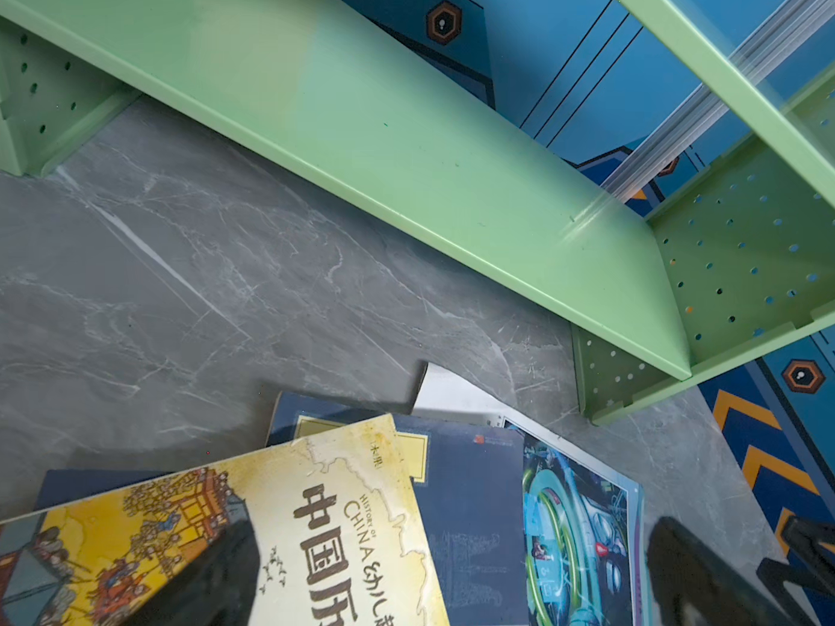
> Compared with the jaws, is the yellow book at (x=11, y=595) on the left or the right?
Left
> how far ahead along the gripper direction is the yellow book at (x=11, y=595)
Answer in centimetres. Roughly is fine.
4 cm
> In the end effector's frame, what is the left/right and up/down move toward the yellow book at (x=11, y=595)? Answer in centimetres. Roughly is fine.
Left 19 cm, down 9 cm
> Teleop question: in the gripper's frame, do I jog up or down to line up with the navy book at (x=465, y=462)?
Down
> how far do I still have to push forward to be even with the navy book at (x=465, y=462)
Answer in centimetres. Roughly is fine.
16 cm
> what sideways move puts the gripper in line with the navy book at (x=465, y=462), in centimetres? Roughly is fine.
Right 1 cm
